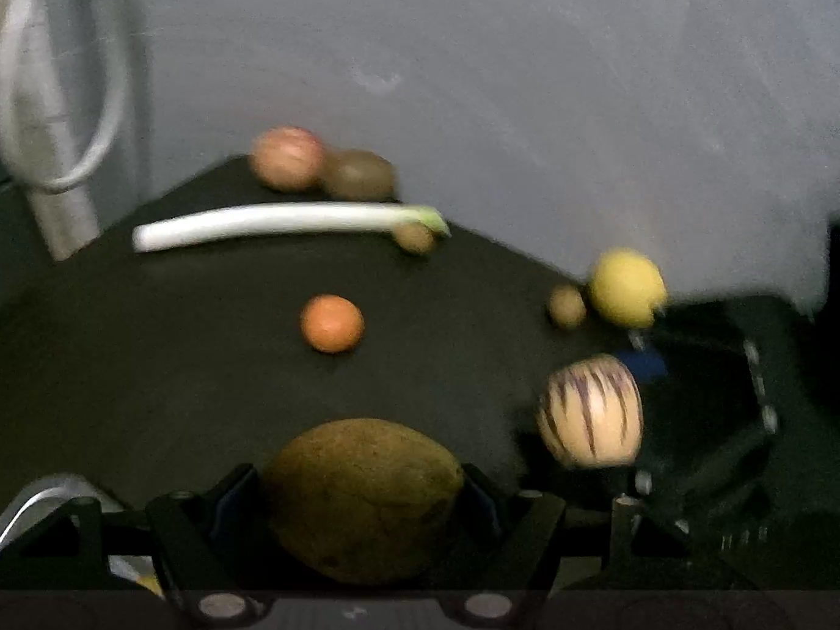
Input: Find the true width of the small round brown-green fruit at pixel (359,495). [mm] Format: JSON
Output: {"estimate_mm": 61}
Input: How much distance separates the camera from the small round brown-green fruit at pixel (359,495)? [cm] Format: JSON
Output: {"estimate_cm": 12.8}
